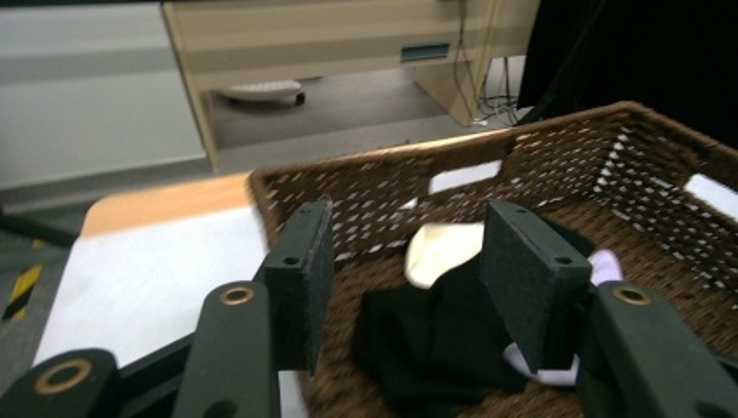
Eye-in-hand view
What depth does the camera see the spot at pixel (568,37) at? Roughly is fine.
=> Roughly 144cm.
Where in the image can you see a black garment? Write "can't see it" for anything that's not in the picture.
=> (427,340)
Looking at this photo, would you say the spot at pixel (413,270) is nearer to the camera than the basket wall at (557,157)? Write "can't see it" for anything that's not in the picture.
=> Yes.
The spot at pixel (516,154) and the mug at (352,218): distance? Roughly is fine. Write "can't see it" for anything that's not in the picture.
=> can't see it
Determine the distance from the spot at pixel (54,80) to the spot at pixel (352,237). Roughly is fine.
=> Roughly 131cm.
